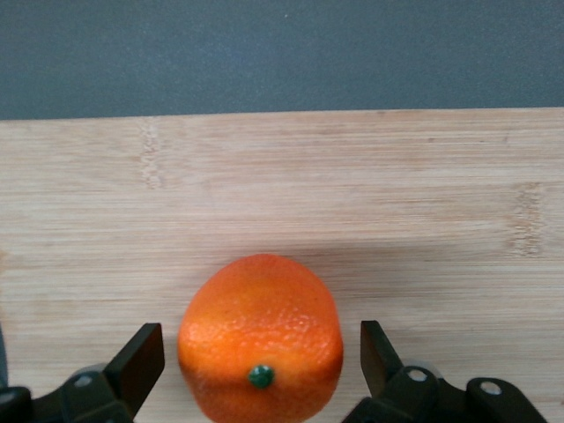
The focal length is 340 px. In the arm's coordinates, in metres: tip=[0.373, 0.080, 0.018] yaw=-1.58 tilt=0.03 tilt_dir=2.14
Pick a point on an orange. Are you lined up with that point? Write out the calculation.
Orange: at (261, 341)
Going straight down, the gripper lands at: (263, 344)
Error right in the image ≈ 0.004 m
Error up in the image ≈ 0.023 m
Image right, in the arm's axes = (cos(yaw), sin(yaw)) = (cos(-1.58), sin(-1.58)) = (-0.009, -1.000)
Image up, in the arm's axes = (-sin(yaw), cos(yaw)) = (1.000, -0.009)
Move = error right * image right + error up * image up = 0.004 * (-0.009, -1.000) + 0.023 * (1.000, -0.009) = (0.023, -0.004) m
New position = tip + move = (0.373, 0.080) + (0.023, -0.004) = (0.396, 0.076) m
Distance to move = sqrt(0.023^2 + (-0.004)^2) = 0.023 m
Lined up (within 0.02 m)? 0.023 >= 0.02, so no
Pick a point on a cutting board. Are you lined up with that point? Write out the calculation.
Cutting board: at (426, 213)
Going straight down, the gripper lands at: (263, 344)
Error right in the image ≈ 0.079 m
Error up in the image ≈ 0.061 m
Image right, in the arm's axes = (cos(yaw), sin(yaw)) = (cos(-1.58), sin(-1.58)) = (-0.009, -1.000)
Image up, in the arm's axes = (-sin(yaw), cos(yaw)) = (1.000, -0.009)
Move = error right * image right + error up * image up = 0.079 * (-0.009, -1.000) + 0.061 * (1.000, -0.009) = (0.060, -0.080) m
New position = tip + move = (0.373, 0.080) + (0.060, -0.080) = (0.433, 0.000) m
Distance to move = sqrt(0.060^2 + (-0.080)^2) = 0.100 m
Lined up (within 0.02 m)? 0.100 >= 0.02, so no
